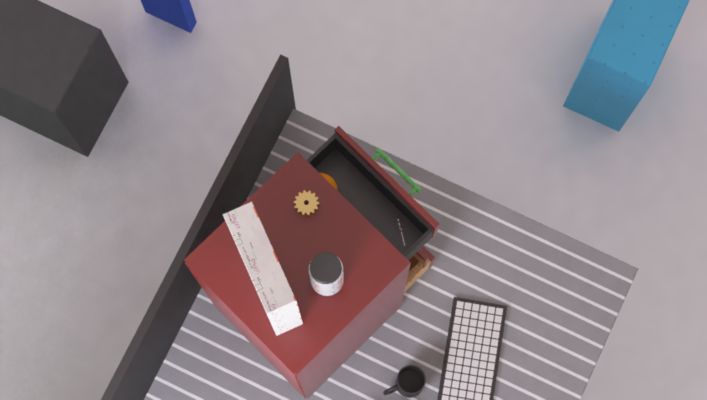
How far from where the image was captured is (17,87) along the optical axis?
3.68 metres

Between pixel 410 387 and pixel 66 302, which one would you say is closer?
pixel 410 387

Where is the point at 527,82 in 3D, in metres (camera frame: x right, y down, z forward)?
(0.533, -0.362, 4.185)

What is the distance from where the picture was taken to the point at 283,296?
2.39 meters

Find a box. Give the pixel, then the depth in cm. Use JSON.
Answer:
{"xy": [263, 268], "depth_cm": 240.1}

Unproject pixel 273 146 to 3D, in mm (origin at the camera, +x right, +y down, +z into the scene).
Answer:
(-199, -133, 3372)

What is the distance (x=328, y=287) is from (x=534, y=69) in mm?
1804

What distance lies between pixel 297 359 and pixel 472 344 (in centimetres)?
70.9

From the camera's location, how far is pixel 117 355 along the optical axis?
13.126ft

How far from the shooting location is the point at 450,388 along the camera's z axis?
323.7cm

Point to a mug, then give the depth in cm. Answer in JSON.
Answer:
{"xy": [408, 382], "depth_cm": 325.0}

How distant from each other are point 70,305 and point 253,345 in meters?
1.02

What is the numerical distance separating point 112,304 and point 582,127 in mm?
1507

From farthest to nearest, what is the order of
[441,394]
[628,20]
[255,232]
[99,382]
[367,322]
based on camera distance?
[99,382], [628,20], [441,394], [367,322], [255,232]

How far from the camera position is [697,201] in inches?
161.42

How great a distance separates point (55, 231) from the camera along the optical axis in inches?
160.78

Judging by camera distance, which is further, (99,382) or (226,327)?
(99,382)

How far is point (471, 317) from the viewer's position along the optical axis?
3.27 meters

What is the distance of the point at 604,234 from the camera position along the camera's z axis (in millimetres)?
4078
